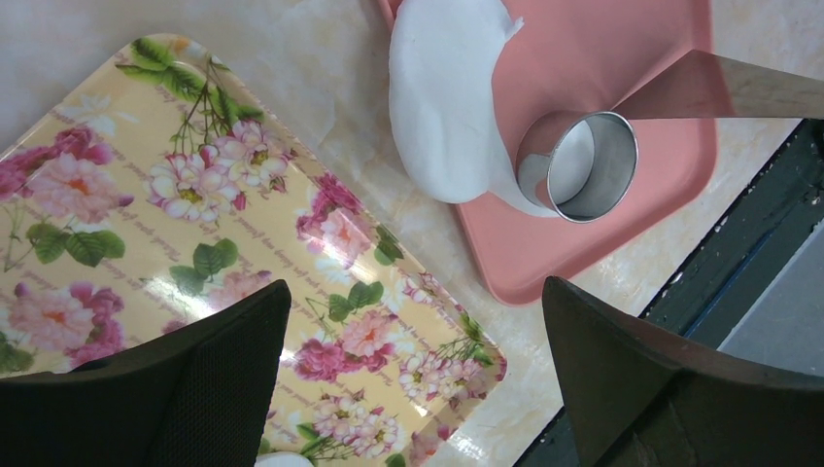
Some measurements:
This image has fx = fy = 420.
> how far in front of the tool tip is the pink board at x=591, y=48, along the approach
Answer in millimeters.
The pink board at x=591, y=48 is 186 mm ahead.
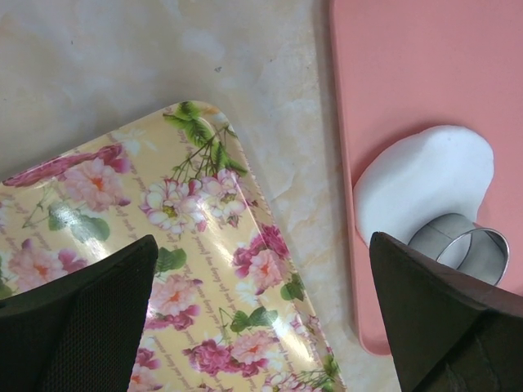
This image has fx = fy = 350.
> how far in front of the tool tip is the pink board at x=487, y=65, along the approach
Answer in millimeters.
The pink board at x=487, y=65 is 154 mm ahead.
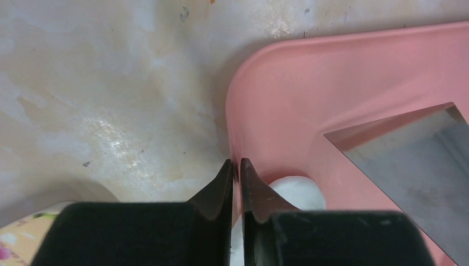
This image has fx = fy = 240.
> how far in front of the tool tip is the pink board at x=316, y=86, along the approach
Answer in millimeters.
The pink board at x=316, y=86 is 36 mm ahead.
